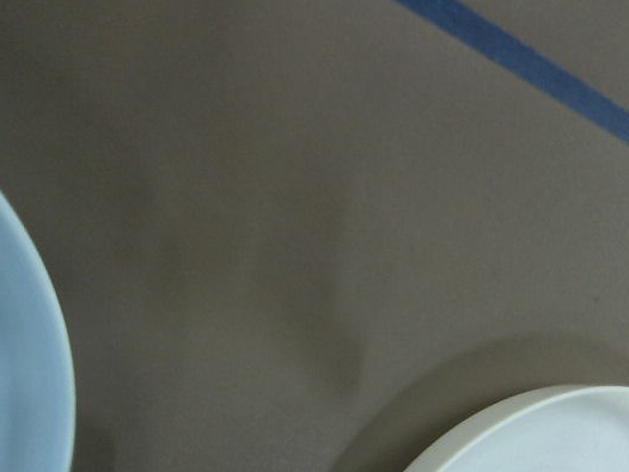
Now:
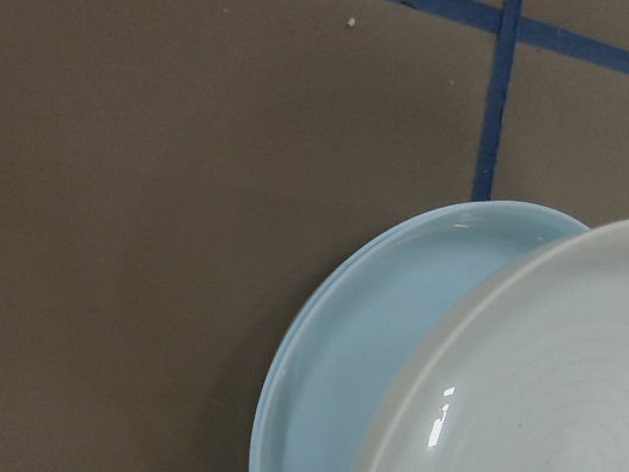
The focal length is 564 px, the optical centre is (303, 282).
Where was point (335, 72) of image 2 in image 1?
out of view
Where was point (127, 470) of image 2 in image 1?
out of view
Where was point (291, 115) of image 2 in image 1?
out of view
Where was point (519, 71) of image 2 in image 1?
out of view
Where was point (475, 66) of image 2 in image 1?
out of view
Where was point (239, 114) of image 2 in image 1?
out of view
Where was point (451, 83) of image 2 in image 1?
out of view
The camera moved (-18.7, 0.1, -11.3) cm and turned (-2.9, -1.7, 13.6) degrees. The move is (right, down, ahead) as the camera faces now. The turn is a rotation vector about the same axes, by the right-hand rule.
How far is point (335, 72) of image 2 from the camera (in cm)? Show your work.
In image 1: out of view, so can't triangulate
Estimated depth ≈ 19.9 cm
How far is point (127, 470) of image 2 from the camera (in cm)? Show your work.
In image 1: out of view, so can't triangulate
Estimated depth ≈ 19.4 cm
